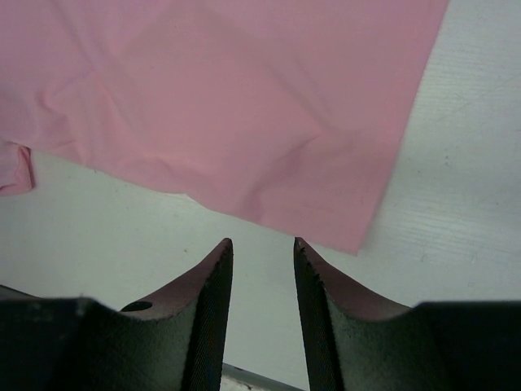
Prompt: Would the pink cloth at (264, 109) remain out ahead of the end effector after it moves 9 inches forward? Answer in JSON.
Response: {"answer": false}

